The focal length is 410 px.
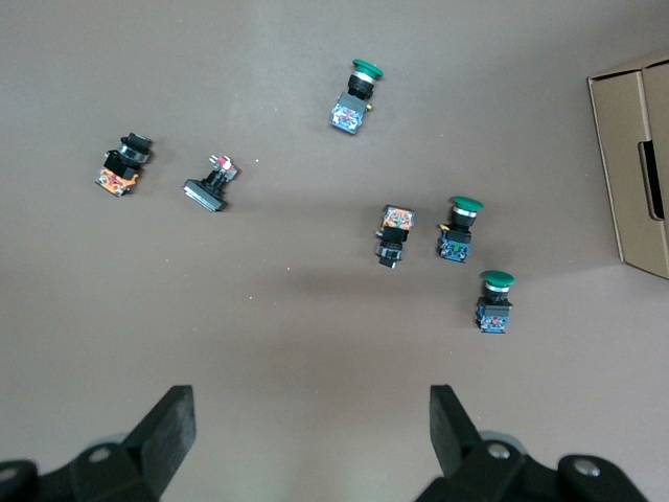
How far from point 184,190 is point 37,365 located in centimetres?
35.2

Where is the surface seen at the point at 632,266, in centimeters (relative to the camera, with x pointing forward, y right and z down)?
(52.0, 38.4, 1.8)

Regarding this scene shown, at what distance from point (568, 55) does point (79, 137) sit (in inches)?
23.81

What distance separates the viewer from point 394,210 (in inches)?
19.68

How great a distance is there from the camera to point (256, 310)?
1.840ft

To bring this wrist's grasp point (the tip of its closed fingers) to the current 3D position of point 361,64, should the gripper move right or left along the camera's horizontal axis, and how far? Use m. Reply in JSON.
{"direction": "right", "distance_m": 0.038}

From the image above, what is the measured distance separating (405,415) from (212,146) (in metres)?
0.465

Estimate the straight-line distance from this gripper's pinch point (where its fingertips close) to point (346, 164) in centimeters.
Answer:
38.6

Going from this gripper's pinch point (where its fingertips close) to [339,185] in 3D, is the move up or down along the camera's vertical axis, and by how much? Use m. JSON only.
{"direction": "up", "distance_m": 0.145}

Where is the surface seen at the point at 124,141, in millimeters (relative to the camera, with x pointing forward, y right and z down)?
(477, -252, -132)

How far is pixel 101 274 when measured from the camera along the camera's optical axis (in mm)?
550

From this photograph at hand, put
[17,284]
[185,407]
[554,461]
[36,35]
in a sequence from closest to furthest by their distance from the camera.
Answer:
1. [185,407]
2. [36,35]
3. [17,284]
4. [554,461]

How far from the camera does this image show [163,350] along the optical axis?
1.897 ft

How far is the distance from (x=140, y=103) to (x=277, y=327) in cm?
33.8

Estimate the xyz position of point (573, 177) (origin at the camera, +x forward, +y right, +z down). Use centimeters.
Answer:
(51.1, 30.0, -9.6)

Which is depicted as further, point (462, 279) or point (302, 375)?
point (302, 375)

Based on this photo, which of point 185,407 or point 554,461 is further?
point 554,461

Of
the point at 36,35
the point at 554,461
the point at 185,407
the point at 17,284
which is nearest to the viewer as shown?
the point at 185,407

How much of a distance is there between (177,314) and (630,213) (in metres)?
0.600

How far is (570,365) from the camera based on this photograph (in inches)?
22.72

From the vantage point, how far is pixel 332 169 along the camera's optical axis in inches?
20.13

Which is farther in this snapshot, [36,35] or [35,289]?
[35,289]

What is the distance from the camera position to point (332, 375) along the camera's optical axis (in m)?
0.586

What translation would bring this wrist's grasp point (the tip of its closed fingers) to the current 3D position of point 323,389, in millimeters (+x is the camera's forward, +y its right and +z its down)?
(428, -9, 141)

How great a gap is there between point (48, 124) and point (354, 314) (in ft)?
1.510

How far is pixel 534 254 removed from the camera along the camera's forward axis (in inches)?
21.13

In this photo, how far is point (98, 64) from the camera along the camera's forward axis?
482 mm
